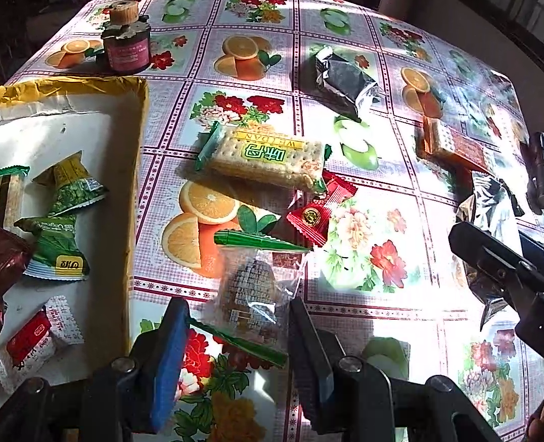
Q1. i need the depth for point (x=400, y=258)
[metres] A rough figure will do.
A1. 0.25 metres

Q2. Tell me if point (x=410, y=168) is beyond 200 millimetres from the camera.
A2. yes

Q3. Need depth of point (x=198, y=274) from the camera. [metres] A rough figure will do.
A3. 0.21 metres

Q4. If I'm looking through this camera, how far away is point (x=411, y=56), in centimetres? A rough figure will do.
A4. 40 centimetres

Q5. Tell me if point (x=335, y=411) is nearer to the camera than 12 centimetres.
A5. yes

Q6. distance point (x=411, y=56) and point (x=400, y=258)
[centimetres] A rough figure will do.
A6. 35 centimetres

